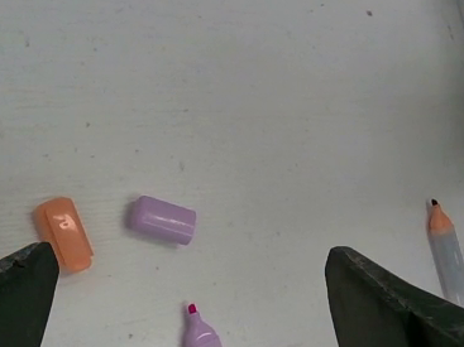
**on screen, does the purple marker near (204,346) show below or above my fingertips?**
Below.

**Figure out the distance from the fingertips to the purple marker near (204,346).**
About 18.5cm.

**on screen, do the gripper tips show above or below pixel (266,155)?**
Below.

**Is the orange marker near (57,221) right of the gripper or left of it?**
Left.

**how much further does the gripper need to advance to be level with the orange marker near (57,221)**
About 9.1cm.

